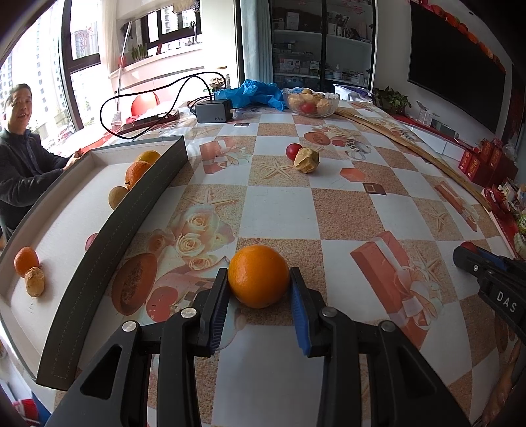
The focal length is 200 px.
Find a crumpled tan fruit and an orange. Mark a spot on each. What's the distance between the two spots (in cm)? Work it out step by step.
Crumpled tan fruit: pixel (306, 160), depth ≈ 19.1 cm
Orange: pixel (258, 277), depth ≈ 9.7 cm
Gap in the image plane ≈ 10.1 cm
Depth gap = 19.1 − 9.7 = 9.4 cm
Straight-line distance = √(gap in the image plane² + depth gap²) = √(10.1² + 9.4²) = 13.8 cm
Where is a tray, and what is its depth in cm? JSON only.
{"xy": [108, 227], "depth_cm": 12.1}
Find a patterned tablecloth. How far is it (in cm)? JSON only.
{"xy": [279, 217], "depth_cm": 16.5}
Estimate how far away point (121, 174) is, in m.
0.227
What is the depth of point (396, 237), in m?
0.145
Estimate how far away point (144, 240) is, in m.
0.151
